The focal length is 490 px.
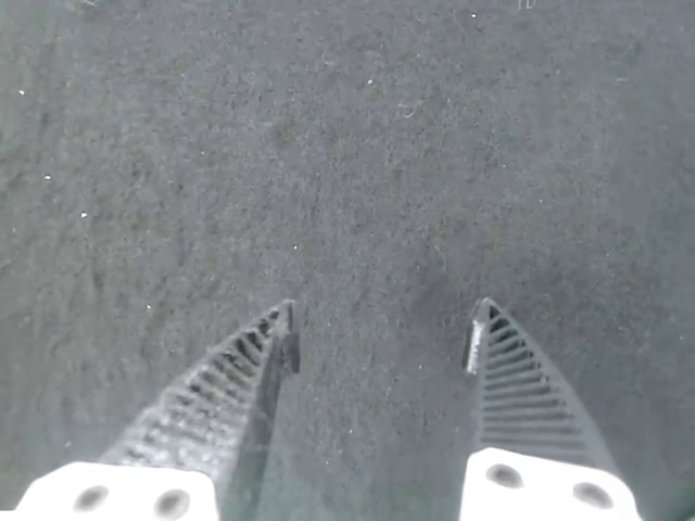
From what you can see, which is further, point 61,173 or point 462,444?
point 61,173

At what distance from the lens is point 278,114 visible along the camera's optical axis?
0.188 meters

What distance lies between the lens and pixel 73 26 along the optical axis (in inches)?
8.14

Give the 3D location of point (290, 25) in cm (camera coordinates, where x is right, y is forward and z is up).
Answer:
(-2.0, 19.4, 9.0)

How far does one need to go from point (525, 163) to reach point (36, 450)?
0.200m

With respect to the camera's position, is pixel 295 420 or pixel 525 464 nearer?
pixel 525 464

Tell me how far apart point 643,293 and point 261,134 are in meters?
0.144

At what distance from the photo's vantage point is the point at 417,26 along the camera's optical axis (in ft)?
0.616

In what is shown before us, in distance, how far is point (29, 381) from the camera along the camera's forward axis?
17.9cm

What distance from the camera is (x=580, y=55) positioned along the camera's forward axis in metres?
0.178

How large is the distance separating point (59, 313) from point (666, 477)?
21.1 centimetres

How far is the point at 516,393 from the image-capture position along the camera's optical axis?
3.85 inches

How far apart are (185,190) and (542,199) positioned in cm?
12.9

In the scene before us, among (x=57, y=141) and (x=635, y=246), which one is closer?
(x=635, y=246)

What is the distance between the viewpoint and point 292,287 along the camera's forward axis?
0.175 m

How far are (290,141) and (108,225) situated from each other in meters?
0.076

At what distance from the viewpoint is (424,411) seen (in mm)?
162

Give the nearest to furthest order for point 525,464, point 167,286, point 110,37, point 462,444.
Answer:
point 525,464
point 462,444
point 167,286
point 110,37

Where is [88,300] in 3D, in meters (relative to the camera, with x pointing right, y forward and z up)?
(-0.093, 0.183, -0.017)

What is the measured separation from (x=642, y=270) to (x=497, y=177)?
0.182 feet

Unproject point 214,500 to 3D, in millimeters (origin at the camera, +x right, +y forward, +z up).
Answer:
(-19, 73, -36)

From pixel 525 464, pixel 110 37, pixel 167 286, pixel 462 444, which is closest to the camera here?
pixel 525 464

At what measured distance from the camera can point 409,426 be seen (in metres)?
0.161
